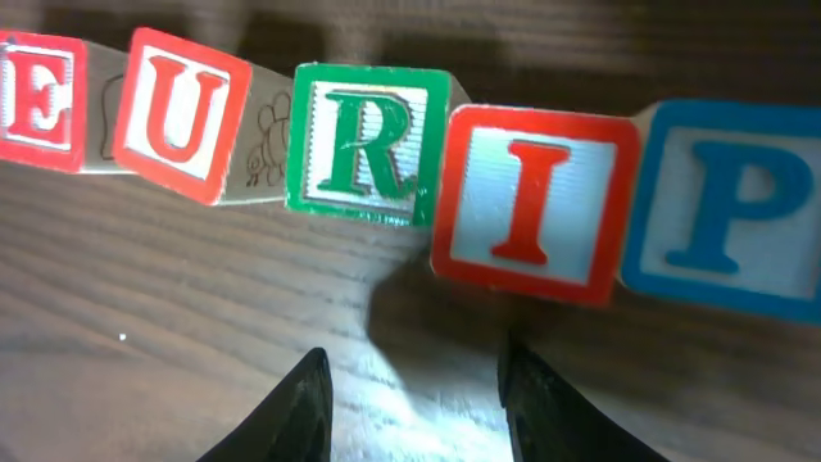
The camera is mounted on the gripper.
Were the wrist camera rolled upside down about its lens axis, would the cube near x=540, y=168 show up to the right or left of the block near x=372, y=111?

left

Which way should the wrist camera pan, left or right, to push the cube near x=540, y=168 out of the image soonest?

left

